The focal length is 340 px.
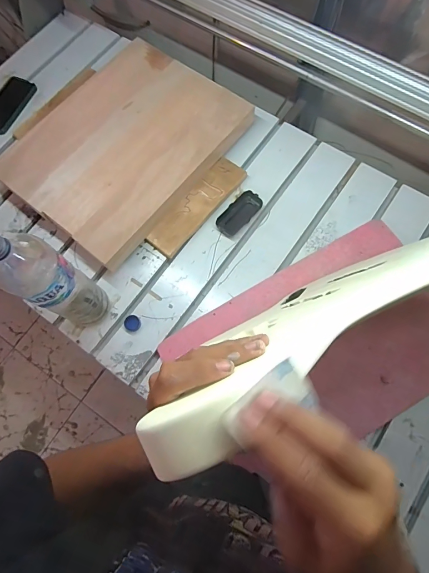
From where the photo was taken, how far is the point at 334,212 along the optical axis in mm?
757

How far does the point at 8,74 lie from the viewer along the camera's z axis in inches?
34.99

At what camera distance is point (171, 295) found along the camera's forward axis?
0.71 m

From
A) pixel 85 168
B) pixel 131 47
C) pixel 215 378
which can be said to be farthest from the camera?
pixel 131 47

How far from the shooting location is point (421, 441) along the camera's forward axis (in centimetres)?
60.7

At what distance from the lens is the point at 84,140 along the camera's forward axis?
75.3 cm

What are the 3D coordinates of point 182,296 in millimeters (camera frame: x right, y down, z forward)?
(-66, 21, 713)

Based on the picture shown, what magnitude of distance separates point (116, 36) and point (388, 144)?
794mm

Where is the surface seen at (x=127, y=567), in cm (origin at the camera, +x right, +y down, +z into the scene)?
(-7.0, 22.5, 27.6)

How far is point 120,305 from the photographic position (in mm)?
711

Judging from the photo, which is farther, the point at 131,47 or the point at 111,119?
the point at 131,47

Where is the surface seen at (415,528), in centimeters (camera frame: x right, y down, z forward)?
(33.4, 40.1, 57.2)

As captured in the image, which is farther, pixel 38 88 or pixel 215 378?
pixel 38 88

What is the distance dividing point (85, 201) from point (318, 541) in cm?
68.0

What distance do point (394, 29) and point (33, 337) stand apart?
5.365ft

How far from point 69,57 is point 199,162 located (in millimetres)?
534

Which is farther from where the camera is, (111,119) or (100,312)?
(111,119)

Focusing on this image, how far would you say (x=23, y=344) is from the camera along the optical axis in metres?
1.49

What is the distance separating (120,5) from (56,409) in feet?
4.80

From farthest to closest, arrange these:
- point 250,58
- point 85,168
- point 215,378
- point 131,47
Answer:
point 250,58, point 131,47, point 85,168, point 215,378

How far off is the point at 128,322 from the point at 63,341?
930 millimetres

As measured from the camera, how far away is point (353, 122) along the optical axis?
93.3 centimetres

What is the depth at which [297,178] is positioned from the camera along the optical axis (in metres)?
0.79
